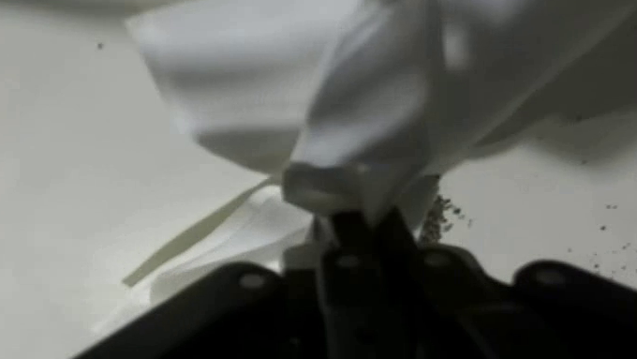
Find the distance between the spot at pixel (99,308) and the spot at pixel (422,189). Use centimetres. Somewhere around 9.4 centimetres.
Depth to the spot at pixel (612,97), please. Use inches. The depth is 7.7 inches.
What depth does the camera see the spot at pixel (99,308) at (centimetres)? Maybe 18.6 centimetres.
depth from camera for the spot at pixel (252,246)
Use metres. Looks like 0.178 metres.
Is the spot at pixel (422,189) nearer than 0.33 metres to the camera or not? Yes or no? Yes.
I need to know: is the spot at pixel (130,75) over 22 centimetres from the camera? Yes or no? No.
